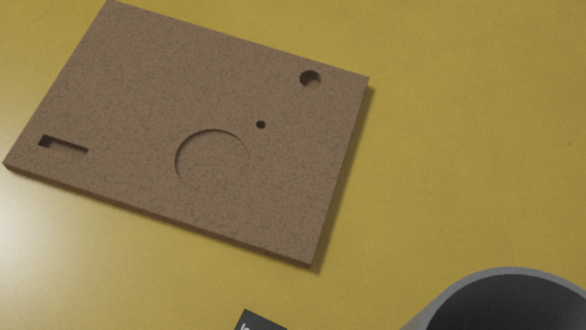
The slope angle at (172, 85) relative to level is 0°.
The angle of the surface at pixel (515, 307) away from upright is 0°.
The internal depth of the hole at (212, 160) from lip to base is 0.3 centimetres.
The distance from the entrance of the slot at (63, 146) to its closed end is 0.7 centimetres.
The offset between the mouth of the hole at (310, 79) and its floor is 0.9 centimetres.
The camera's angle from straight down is 28°.
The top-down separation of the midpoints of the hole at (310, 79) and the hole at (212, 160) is 9.3 centimetres.
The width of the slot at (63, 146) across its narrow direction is 0.8 centimetres.
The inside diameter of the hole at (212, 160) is 4.7 centimetres.
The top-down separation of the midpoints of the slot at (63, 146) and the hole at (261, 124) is 12.6 centimetres.
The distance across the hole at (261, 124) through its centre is 0.7 centimetres.
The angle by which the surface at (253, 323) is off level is 0°.
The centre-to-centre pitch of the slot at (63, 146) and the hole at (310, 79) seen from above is 16.9 centimetres.
